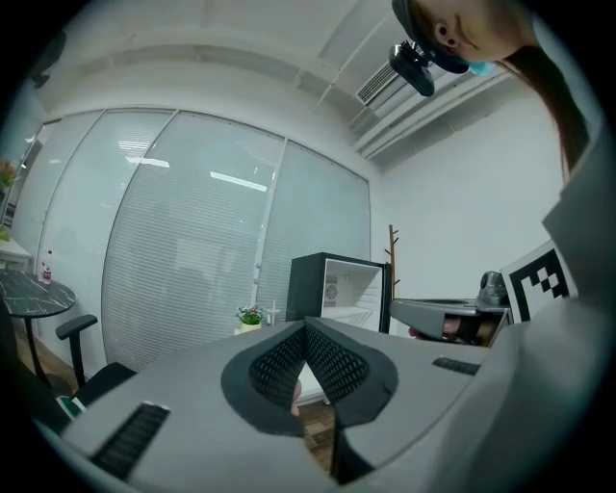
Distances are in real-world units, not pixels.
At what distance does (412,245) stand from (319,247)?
92.0 centimetres

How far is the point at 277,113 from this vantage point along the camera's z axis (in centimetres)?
119.4

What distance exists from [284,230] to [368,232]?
925 millimetres

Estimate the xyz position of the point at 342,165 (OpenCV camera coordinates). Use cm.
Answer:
(37.9, -89.5, 145.8)

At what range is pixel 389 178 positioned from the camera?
1.658 meters

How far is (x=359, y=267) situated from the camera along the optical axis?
2.297ft

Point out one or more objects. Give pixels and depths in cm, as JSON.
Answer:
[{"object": "fridge", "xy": [337, 295], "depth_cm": 82.9}]

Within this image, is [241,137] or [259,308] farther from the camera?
[241,137]

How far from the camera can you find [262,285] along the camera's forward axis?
0.931 metres

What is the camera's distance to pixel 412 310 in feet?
0.423

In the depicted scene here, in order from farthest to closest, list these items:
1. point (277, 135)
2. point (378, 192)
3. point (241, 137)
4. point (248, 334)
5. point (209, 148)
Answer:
point (378, 192), point (277, 135), point (241, 137), point (209, 148), point (248, 334)

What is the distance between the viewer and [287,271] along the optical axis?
1028 mm

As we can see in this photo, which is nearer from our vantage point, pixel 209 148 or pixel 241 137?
pixel 209 148

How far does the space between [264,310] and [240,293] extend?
192 mm

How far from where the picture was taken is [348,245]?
1.334 m

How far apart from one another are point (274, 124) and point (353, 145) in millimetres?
1018

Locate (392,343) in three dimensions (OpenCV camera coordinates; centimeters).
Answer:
(4.5, 5.2, 6.2)

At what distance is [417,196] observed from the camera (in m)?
1.283
